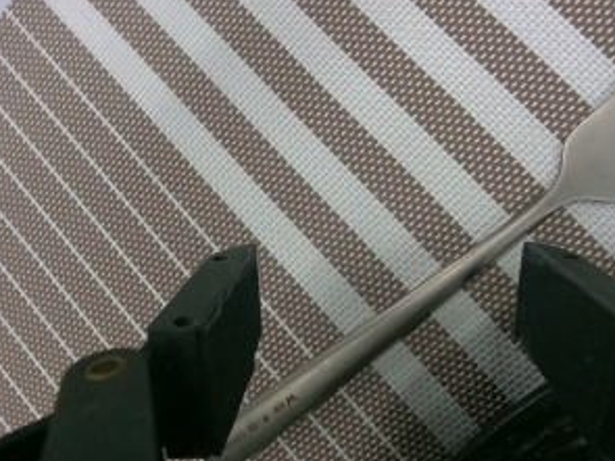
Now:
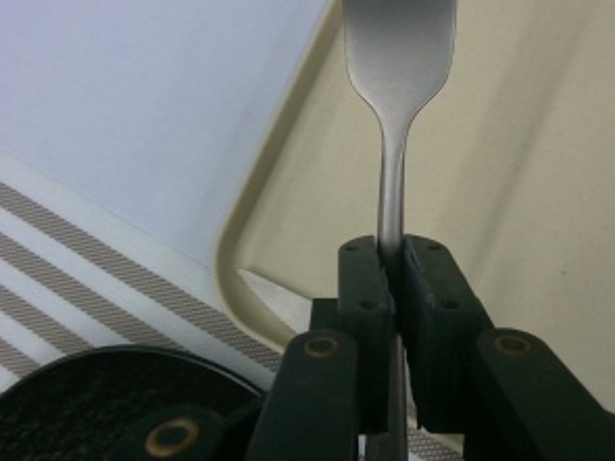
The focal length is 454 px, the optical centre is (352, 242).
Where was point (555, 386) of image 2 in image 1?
on the gripper
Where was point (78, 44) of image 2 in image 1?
out of view
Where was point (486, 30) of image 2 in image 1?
out of view
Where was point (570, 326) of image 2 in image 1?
out of view
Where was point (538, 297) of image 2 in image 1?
out of view
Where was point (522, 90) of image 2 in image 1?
out of view
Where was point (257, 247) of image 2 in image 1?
out of view
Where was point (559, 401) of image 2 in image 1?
on the gripper
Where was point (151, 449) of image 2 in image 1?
on the gripper
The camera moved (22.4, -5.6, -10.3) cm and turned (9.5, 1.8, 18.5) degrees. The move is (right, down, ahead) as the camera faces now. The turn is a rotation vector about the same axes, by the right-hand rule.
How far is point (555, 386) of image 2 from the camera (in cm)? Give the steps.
In image 1: it moves with the camera, so can't triangulate
Estimated depth ≈ 5.7 cm
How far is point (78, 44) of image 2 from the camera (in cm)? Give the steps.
In image 1: out of view, so can't triangulate
Estimated depth ≈ 23.7 cm
